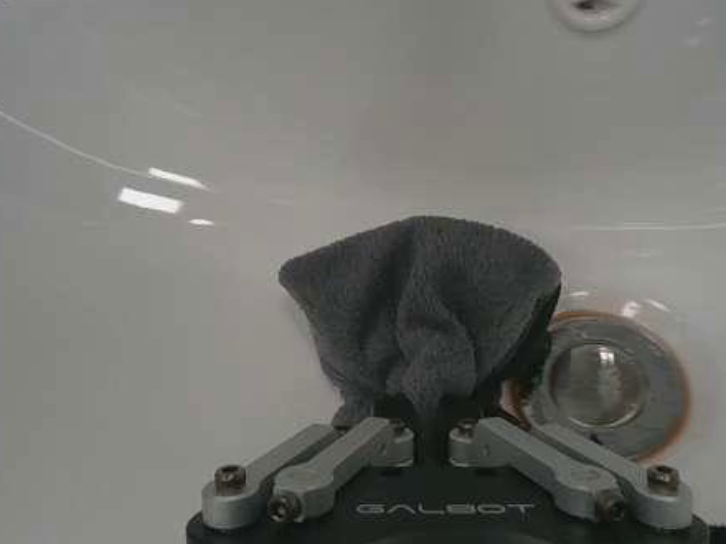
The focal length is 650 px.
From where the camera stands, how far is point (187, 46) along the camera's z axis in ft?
0.78

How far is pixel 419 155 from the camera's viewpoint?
24.5 cm

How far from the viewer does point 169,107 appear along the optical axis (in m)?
0.26

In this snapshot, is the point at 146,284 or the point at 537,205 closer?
the point at 537,205

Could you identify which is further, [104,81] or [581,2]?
[104,81]

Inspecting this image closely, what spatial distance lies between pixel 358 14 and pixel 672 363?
162 millimetres

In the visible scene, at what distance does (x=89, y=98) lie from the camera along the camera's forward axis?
0.26m

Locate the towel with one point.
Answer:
(423, 310)

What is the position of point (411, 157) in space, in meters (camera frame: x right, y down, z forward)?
(0.019, -0.044, 0.246)

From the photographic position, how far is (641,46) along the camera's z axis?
0.21 meters

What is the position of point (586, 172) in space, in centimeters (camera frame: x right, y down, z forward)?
(8.2, -3.7, 23.3)

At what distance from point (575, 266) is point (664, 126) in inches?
2.31

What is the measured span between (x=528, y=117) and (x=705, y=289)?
0.290 feet

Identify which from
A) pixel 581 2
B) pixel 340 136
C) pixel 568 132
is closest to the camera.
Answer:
pixel 581 2

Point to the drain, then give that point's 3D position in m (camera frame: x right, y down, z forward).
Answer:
(611,379), at (0.086, 0.037, 0.219)

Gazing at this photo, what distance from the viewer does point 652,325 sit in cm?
22.6

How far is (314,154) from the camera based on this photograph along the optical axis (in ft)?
0.83

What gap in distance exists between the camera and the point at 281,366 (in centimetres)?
25.1

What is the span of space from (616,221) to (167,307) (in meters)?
0.18
